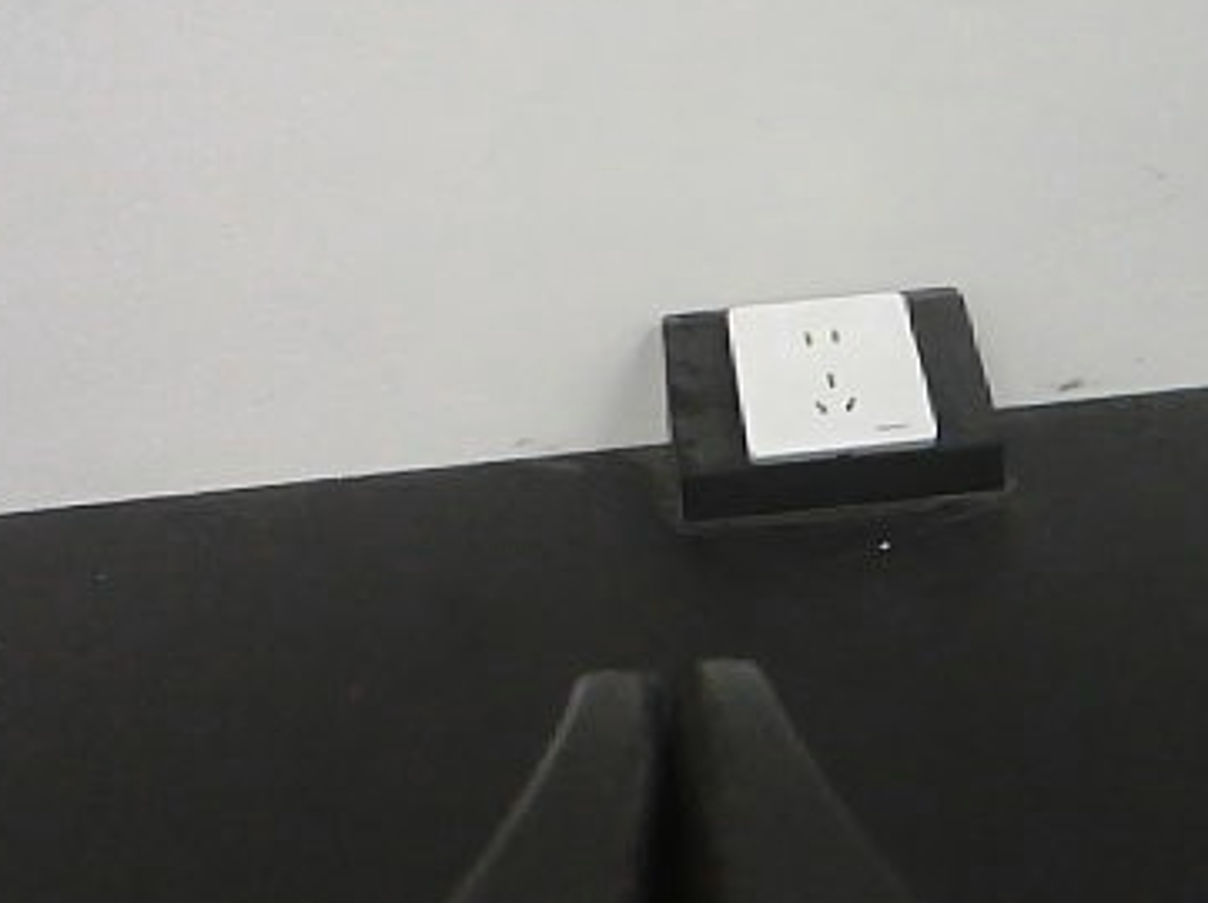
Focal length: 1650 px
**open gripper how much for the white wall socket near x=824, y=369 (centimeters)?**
approx. 8.5 centimetres

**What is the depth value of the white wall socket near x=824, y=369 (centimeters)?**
approx. 75.8 centimetres

